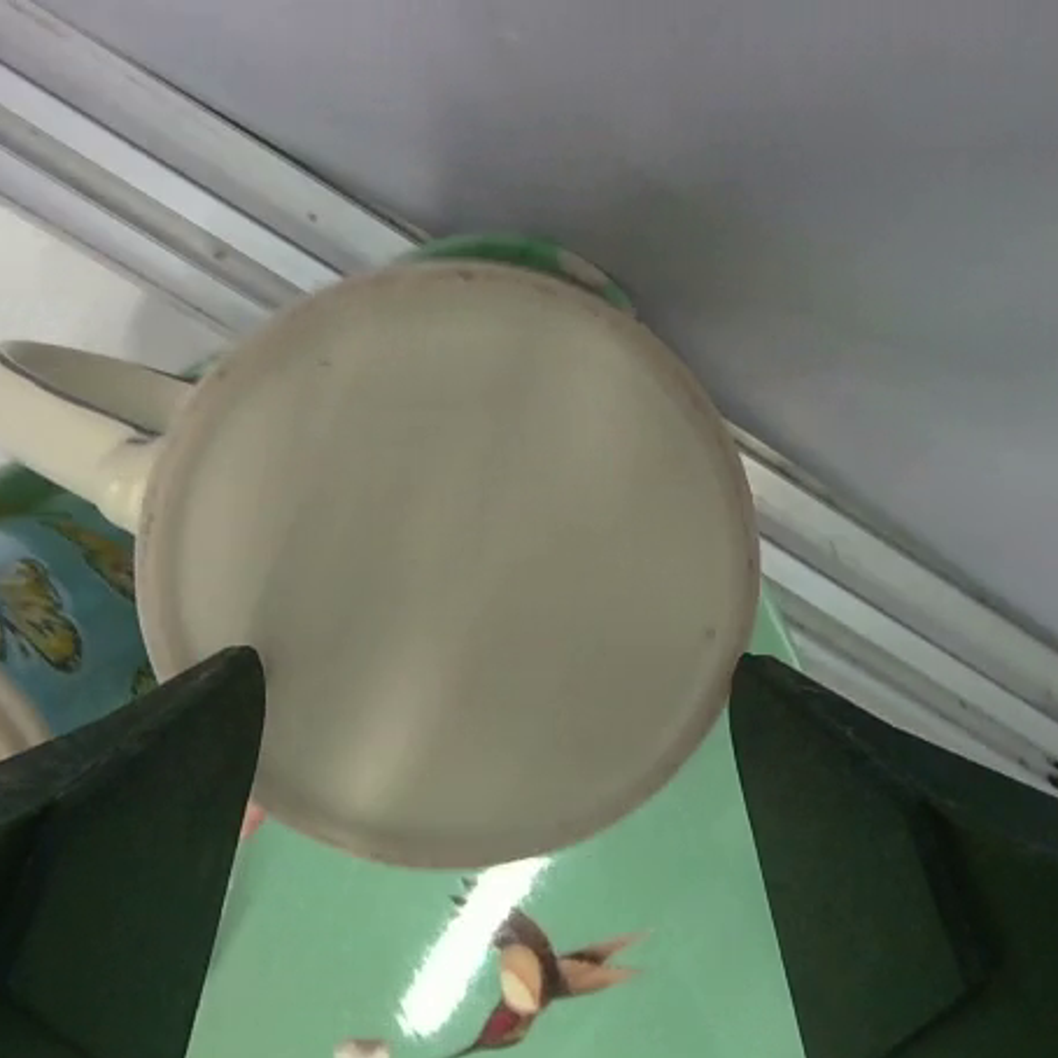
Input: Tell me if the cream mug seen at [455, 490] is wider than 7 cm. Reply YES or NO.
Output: YES
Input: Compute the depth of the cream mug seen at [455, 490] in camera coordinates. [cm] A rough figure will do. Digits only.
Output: 14
